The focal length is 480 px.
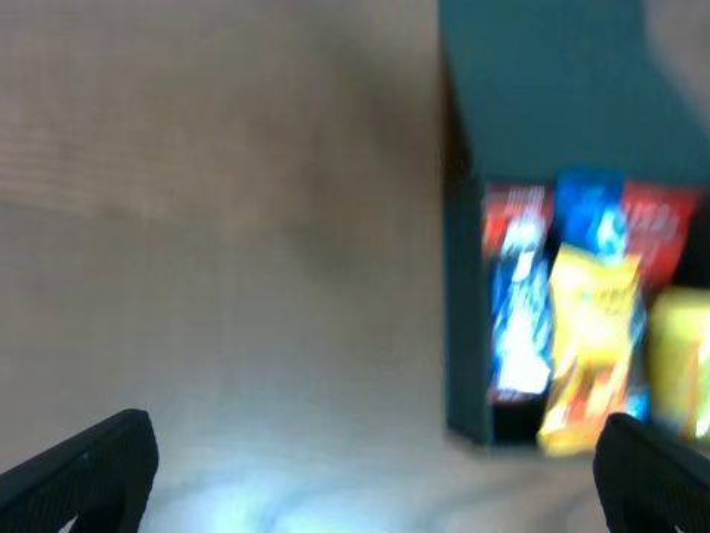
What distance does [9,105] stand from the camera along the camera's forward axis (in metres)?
0.373

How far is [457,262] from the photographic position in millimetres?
350

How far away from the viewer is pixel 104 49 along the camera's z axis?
39.0 cm

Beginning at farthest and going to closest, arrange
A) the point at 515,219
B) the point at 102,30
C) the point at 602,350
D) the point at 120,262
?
the point at 102,30
the point at 120,262
the point at 515,219
the point at 602,350

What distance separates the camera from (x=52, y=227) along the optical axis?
35.9 centimetres

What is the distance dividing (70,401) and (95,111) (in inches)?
8.60

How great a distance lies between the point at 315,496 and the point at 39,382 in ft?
0.686

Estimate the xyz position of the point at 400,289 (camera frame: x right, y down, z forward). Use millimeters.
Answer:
(36, 18, 376)

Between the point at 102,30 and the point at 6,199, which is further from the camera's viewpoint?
the point at 102,30

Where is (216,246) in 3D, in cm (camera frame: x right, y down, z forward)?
(-10.5, -1.5, 36.8)

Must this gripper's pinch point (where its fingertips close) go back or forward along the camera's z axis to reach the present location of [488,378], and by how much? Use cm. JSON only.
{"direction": "forward", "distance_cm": 19.8}

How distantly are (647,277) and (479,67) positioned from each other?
0.740ft

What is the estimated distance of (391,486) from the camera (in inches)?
13.73

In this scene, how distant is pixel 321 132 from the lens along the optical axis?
394 millimetres

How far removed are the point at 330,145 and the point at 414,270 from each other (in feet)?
0.400

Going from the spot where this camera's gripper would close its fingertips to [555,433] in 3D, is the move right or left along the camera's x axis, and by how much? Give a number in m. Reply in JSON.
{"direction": "right", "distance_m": 0.117}

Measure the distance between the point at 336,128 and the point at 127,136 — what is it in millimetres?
163

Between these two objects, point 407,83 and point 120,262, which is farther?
point 407,83

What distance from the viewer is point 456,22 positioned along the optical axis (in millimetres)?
428

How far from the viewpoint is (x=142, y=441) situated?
0.094 metres

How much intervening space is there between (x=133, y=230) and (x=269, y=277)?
0.352ft

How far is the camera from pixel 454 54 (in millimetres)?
422

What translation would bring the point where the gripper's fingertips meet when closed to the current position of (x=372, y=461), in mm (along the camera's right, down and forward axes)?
(10, 109, 255)

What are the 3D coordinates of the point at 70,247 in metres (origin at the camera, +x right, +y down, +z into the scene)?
(-0.209, -0.014, 0.358)

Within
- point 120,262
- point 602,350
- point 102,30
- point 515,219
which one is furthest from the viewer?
point 102,30

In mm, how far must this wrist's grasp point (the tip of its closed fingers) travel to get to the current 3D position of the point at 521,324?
237

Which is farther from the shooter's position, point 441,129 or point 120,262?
point 441,129
